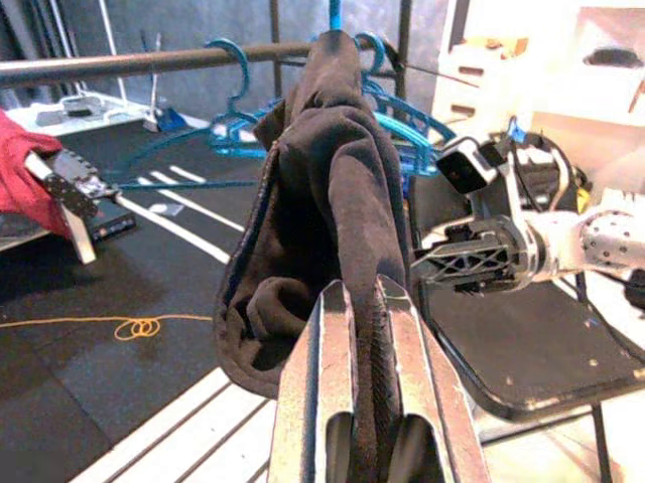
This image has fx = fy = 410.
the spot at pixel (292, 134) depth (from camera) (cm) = 14
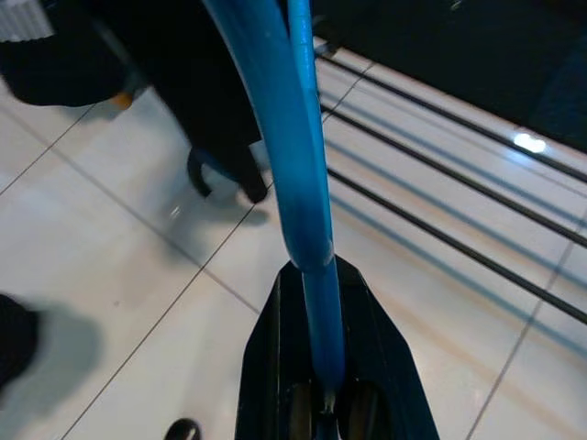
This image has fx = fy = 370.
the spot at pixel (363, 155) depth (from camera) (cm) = 78
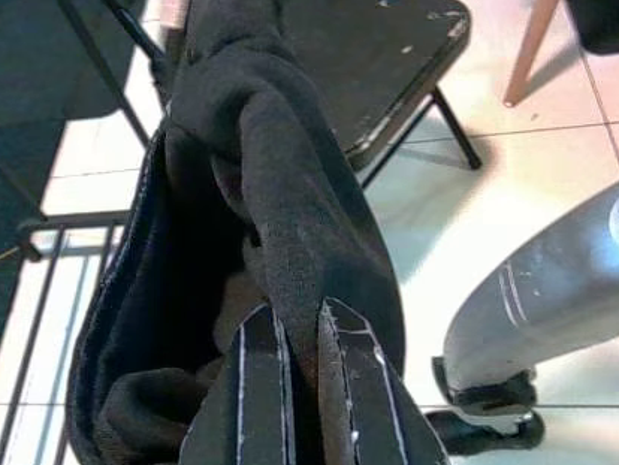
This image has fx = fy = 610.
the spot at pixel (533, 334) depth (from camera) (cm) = 49
